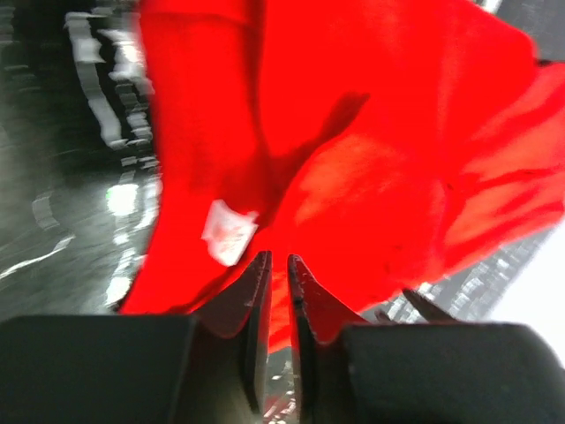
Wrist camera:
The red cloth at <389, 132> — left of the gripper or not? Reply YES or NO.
NO
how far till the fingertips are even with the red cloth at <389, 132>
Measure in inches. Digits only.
3.0
